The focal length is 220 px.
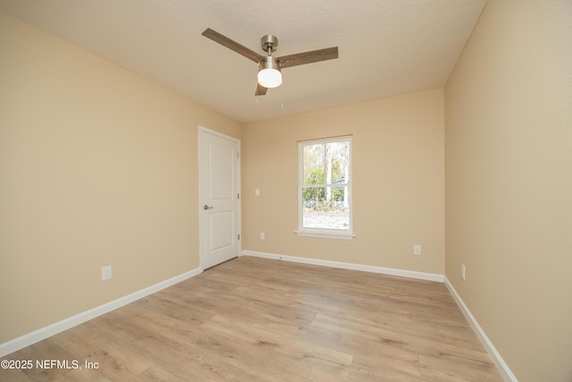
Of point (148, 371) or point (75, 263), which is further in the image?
point (75, 263)

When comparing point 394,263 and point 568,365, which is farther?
point 394,263

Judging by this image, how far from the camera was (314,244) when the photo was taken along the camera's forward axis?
11.7 ft

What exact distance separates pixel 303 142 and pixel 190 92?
1.83 metres

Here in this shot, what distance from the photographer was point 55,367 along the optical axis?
1464mm

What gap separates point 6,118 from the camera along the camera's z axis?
1.59 meters

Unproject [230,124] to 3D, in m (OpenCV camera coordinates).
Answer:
(-0.99, -1.17, 3.85)

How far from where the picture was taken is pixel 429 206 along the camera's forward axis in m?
2.88

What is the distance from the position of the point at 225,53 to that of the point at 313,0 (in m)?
0.94

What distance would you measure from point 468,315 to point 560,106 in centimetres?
180

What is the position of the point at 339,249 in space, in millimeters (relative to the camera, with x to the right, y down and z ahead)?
(831, 908, 3404)

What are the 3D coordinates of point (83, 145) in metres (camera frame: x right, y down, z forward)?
(-1.87, -0.42, 2.01)

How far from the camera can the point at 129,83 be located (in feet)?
7.78

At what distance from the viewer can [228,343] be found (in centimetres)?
169

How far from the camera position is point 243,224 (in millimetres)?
4148

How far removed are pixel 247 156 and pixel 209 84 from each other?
63.3 inches

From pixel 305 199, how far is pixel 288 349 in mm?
2386

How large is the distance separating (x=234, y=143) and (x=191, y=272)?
2236 mm

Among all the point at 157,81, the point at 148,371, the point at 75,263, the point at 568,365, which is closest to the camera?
the point at 568,365

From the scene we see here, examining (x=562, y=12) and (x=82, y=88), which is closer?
(x=562, y=12)

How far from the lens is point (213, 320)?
199 cm

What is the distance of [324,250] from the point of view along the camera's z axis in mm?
3504

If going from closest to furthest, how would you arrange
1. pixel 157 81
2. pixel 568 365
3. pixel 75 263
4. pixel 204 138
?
1. pixel 568 365
2. pixel 75 263
3. pixel 157 81
4. pixel 204 138
